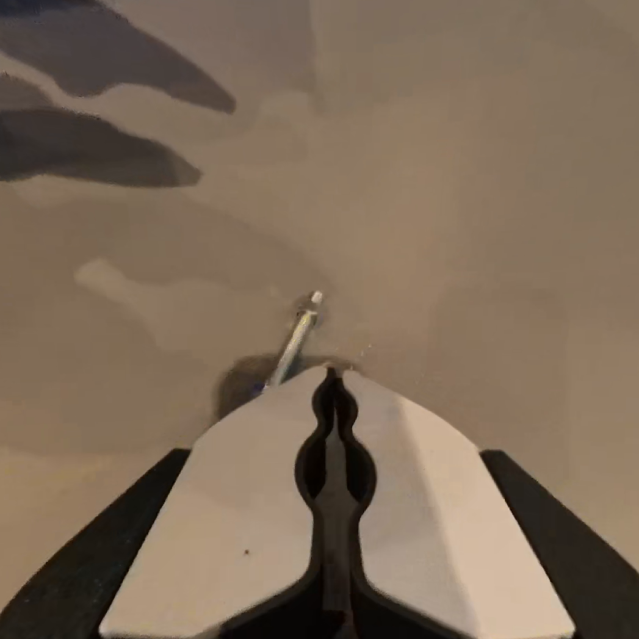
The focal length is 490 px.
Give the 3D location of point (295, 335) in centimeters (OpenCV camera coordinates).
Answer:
(-0.8, 0.8, 16.6)

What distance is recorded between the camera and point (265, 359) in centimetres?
16.4

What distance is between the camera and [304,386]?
11.5 centimetres

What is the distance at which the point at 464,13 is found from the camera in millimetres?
280

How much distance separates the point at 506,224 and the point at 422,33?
0.375ft

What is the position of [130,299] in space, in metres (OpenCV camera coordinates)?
(-0.062, -0.003, 0.170)

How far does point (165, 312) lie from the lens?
0.169 metres

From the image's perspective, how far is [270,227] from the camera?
0.194 metres

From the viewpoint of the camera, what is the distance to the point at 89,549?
2.77 inches

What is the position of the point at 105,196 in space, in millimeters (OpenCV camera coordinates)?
(-76, -40, 191)

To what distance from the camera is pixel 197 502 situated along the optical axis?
0.259ft

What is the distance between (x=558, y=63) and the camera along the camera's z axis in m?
0.270

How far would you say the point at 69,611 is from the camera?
60mm
